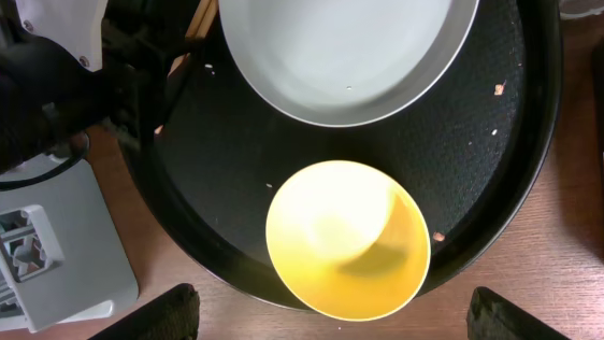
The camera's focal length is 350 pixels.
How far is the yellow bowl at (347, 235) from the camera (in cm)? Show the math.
Real size ≈ 12.4 cm
Edges: (267, 241), (429, 241)
Apparent size = 429 − 267 = 162 px
Distance = focal length × real size ÷ apparent size = 350 × 12.4 ÷ 162 = 26.8 cm
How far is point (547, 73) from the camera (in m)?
0.216
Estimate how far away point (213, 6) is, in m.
0.288
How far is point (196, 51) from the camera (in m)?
0.298
